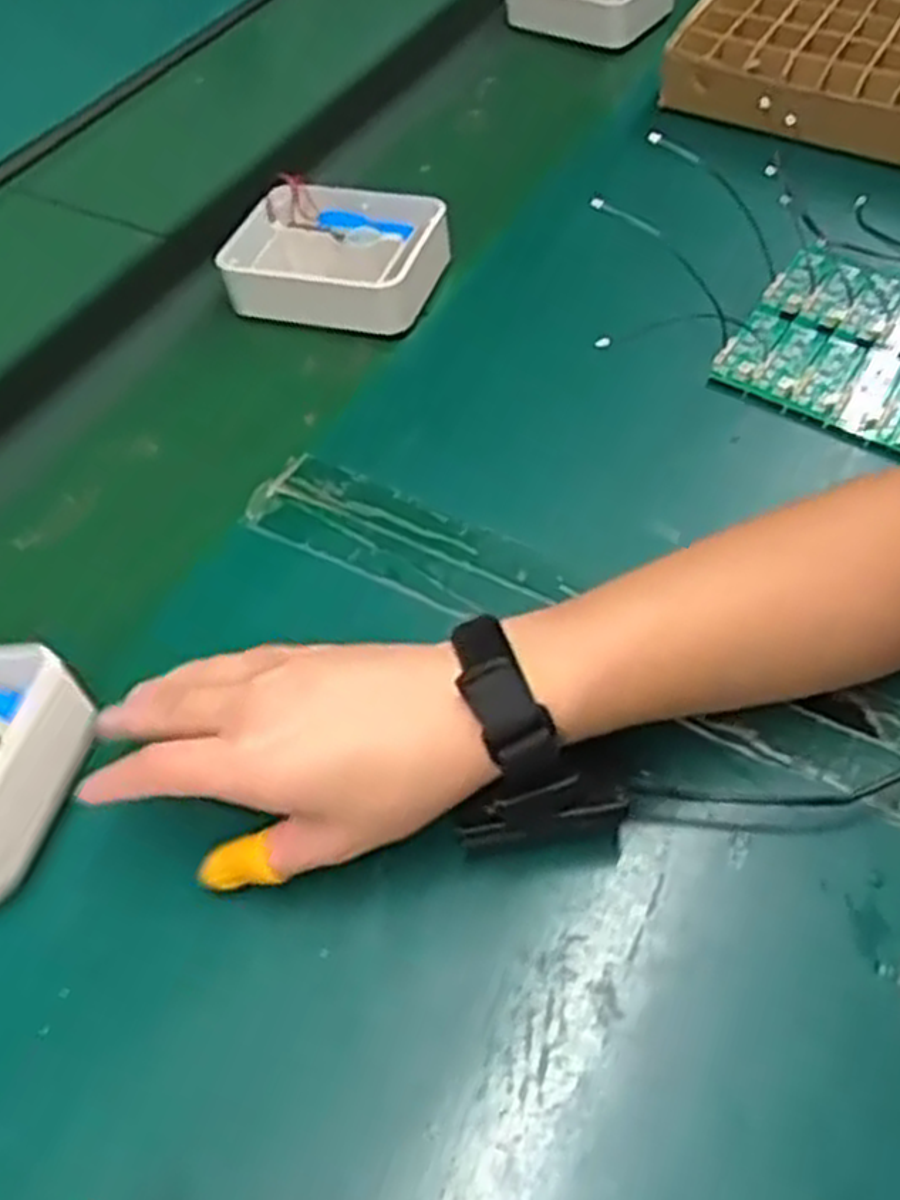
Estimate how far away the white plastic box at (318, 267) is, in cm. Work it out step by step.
Endpoints: (221, 247), (443, 273)
Physical size: about 14.8 cm
Size in pixels = sqrt((443 - 221)^2 + (273 - 247)^2) = 224 px
Focal length: about 1060 px
Depth = focal length * physical size / size in pixels = 1060 * 14.8 / 224 = 70.0 cm
